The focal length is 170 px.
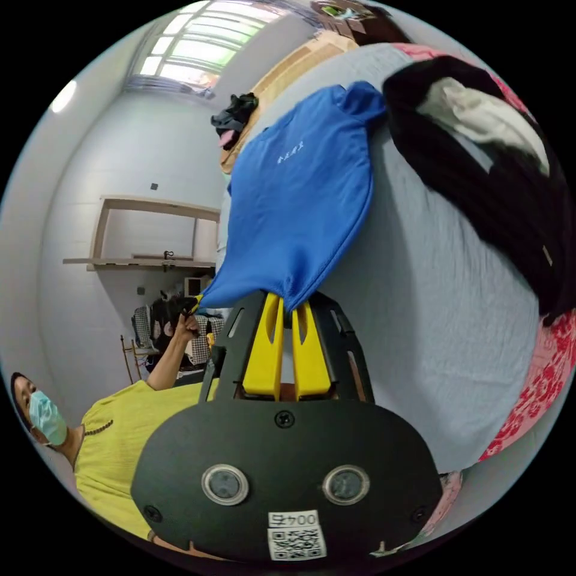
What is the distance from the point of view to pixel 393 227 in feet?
0.683

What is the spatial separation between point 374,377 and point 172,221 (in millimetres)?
2996

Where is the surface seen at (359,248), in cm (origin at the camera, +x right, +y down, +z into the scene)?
(11.6, -7.2, 25.2)

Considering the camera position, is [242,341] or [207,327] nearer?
[242,341]

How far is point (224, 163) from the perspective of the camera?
1.616 m

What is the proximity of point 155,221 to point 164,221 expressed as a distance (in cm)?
15.7

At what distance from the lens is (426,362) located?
17.2 cm

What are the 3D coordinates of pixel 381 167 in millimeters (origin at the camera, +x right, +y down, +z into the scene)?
(158, -211, 206)

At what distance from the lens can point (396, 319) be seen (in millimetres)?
210

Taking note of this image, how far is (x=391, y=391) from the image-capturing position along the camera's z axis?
205mm

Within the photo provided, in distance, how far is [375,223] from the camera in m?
0.229

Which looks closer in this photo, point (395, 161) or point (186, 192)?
point (395, 161)

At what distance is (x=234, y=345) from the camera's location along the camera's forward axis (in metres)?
0.075

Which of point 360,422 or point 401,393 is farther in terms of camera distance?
point 401,393

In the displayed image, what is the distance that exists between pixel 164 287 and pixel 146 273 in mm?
328

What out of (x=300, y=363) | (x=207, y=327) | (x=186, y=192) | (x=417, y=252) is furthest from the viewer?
(x=186, y=192)

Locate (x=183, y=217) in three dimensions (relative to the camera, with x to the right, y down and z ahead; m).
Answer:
(-1.673, -1.211, 2.215)

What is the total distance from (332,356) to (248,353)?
38 millimetres

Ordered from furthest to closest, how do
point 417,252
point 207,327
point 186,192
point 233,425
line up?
1. point 186,192
2. point 207,327
3. point 417,252
4. point 233,425

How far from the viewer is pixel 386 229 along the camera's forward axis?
21.7cm

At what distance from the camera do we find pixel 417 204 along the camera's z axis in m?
0.177

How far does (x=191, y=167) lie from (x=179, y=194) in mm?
497

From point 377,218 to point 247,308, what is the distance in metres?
0.244
